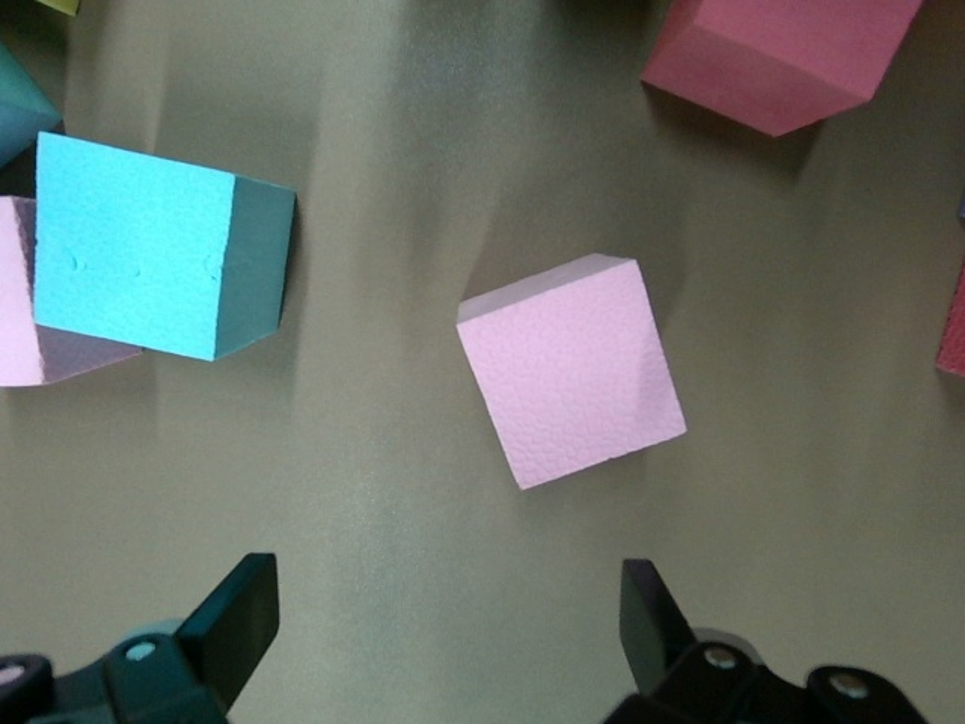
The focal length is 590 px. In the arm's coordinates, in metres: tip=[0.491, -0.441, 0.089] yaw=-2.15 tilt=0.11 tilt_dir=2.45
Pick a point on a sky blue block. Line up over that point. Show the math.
Sky blue block: at (162, 255)
Where the gripper would land: (466, 465)
Error right in the image ≈ -0.089 m
Error up in the image ≈ 0.095 m
Image right, in the arm's axes = (cos(yaw), sin(yaw)) = (cos(-2.15), sin(-2.15)) = (-0.547, -0.837)
Image up, in the arm's axes = (-sin(yaw), cos(yaw)) = (0.837, -0.547)
Move = error right * image right + error up * image up = -0.089 * (-0.547, -0.837) + 0.095 * (0.837, -0.547) = (0.128, 0.023) m
Goal = tip + move = (0.491, -0.441) + (0.128, 0.023) = (0.619, -0.418) m
Distance to move = sqrt(0.128^2 + 0.023^2) = 0.130 m
Lined up already (within 0.02 m)? 0.130 >= 0.02, so no
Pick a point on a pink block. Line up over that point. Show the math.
Pink block: at (561, 346)
Where the gripper would land: (466, 465)
Error right in the image ≈ 0.035 m
Error up in the image ≈ 0.063 m
Image right, in the arm's axes = (cos(yaw), sin(yaw)) = (cos(-2.15), sin(-2.15)) = (-0.547, -0.837)
Image up, in the arm's axes = (-sin(yaw), cos(yaw)) = (0.837, -0.547)
Move = error right * image right + error up * image up = 0.035 * (-0.547, -0.837) + 0.063 * (0.837, -0.547) = (0.034, -0.064) m
Goal = tip + move = (0.491, -0.441) + (0.034, -0.064) = (0.525, -0.505) m
Distance to move = sqrt(0.034^2 + (-0.064)^2) = 0.072 m
Lined up already (within 0.02 m)? 0.072 >= 0.02, so no
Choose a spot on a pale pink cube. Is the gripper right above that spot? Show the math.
Pale pink cube: at (38, 355)
Where the gripper would land: (466, 465)
Error right in the image ≈ -0.136 m
Error up in the image ≈ 0.063 m
Image right, in the arm's axes = (cos(yaw), sin(yaw)) = (cos(-2.15), sin(-2.15)) = (-0.547, -0.837)
Image up, in the arm's axes = (-sin(yaw), cos(yaw)) = (0.837, -0.547)
Move = error right * image right + error up * image up = -0.136 * (-0.547, -0.837) + 0.063 * (0.837, -0.547) = (0.127, 0.079) m
Goal = tip + move = (0.491, -0.441) + (0.127, 0.079) = (0.618, -0.362) m
Distance to move = sqrt(0.127^2 + 0.079^2) = 0.150 m
Lined up (within 0.02 m)? 0.150 >= 0.02, so no
